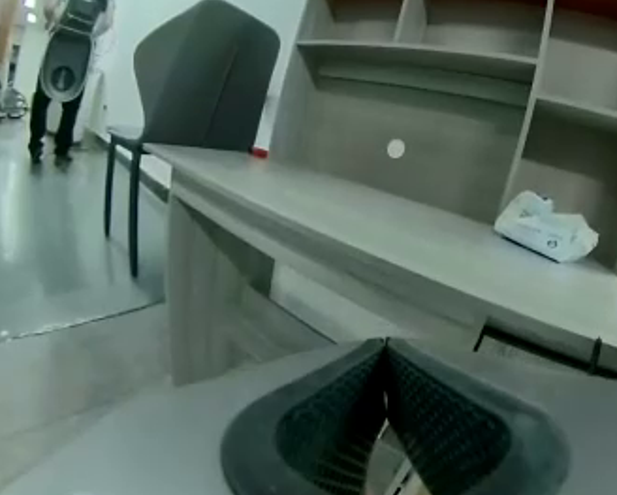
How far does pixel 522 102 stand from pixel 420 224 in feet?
1.259

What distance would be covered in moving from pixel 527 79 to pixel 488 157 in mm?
191

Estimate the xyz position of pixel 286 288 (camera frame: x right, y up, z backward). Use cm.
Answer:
(-7.6, -14.3, -100.7)

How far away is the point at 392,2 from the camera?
0.569 meters

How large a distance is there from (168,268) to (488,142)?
30.85 inches

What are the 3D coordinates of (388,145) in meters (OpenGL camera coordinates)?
(0.200, 0.260, -0.674)

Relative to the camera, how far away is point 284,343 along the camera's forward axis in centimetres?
76.4

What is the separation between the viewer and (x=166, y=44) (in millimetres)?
573

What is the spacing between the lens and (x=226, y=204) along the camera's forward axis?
46.1cm

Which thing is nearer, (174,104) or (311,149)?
(174,104)

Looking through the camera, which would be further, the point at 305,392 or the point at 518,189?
the point at 518,189

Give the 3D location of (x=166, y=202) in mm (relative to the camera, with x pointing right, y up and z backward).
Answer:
(-810, 234, -1582)

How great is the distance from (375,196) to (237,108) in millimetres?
513

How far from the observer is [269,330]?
0.806m

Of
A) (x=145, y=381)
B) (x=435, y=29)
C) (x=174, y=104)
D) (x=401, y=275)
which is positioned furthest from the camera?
(x=145, y=381)

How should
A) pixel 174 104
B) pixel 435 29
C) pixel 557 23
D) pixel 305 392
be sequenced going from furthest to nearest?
pixel 174 104 > pixel 435 29 > pixel 557 23 > pixel 305 392

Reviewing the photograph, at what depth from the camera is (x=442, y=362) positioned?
8.3cm

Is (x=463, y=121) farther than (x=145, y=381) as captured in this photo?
No

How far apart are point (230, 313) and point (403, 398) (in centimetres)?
80.2

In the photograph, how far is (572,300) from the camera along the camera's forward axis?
21.0cm

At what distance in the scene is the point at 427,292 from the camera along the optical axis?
0.891 ft

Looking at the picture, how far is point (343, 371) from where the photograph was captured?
0.088m

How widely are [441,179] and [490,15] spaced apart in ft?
1.392
